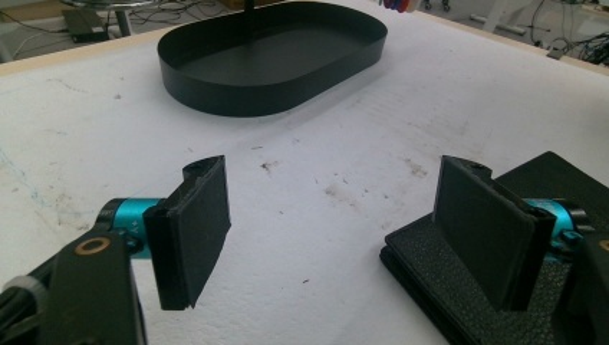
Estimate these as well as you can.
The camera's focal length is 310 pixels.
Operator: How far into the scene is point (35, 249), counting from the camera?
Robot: 162 millimetres
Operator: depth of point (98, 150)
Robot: 221 millimetres
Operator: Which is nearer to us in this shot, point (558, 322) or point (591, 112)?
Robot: point (558, 322)
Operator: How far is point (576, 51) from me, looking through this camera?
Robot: 2456 millimetres
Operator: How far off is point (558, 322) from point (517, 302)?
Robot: 10 millimetres
